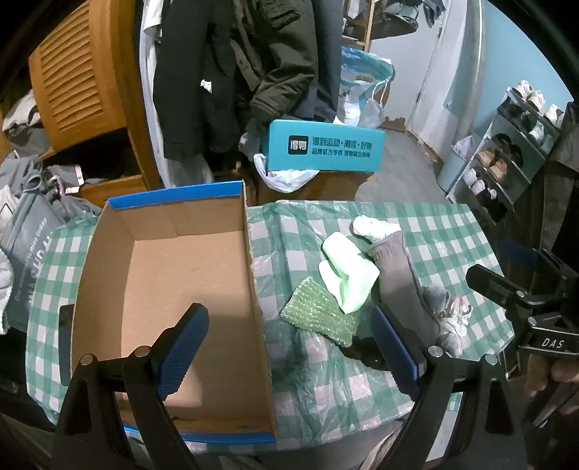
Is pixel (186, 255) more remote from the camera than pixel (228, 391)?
Yes.
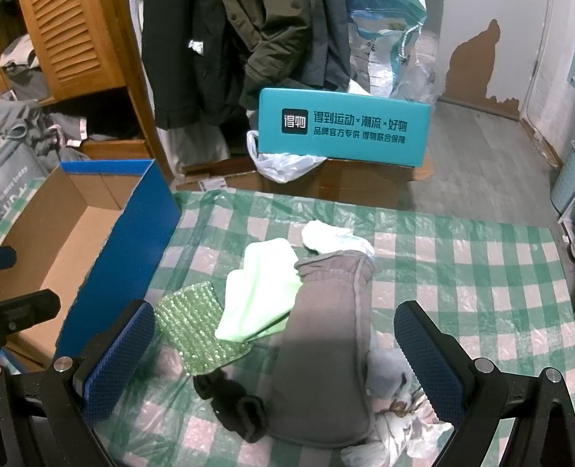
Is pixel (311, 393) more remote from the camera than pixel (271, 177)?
No.
